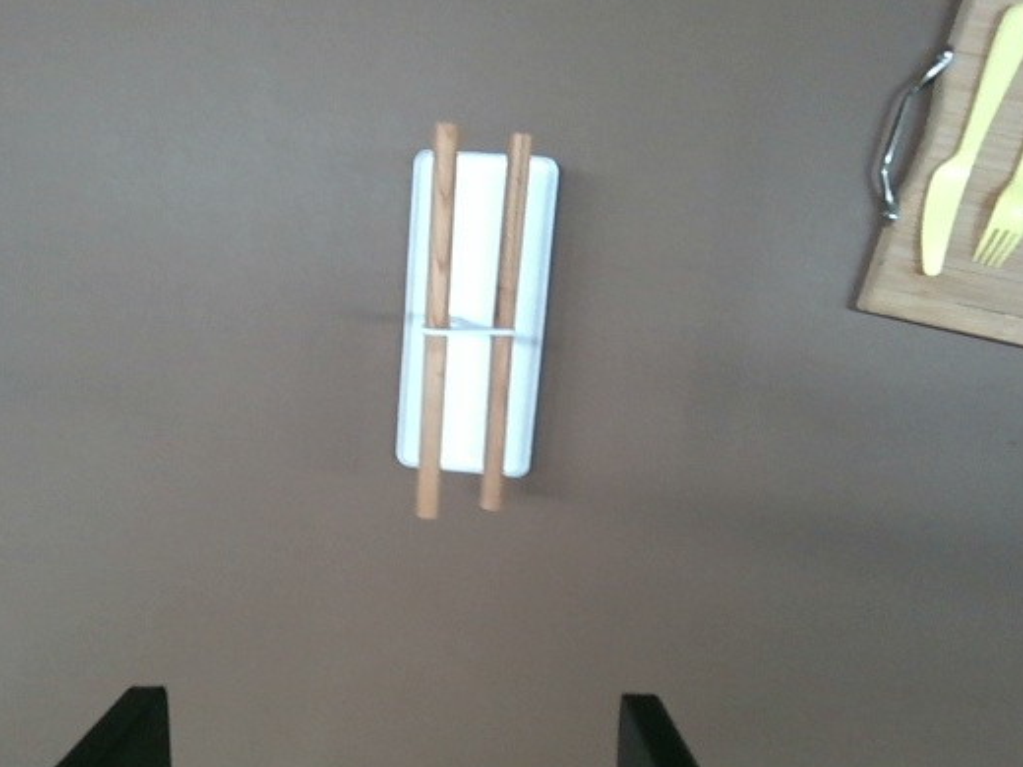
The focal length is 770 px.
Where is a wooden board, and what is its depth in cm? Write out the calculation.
Position in the image: (1012, 303)
Edge pixels: (962, 10), (962, 331)
Size in the image = 331 - 10 = 321 px
Real size: about 21.5 cm
Distance = focal length * real size / size in the image = 770 * 21.5 / 321 = 51.6 cm
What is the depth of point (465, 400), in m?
0.58
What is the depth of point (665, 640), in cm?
63.6
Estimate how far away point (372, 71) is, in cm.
55.7
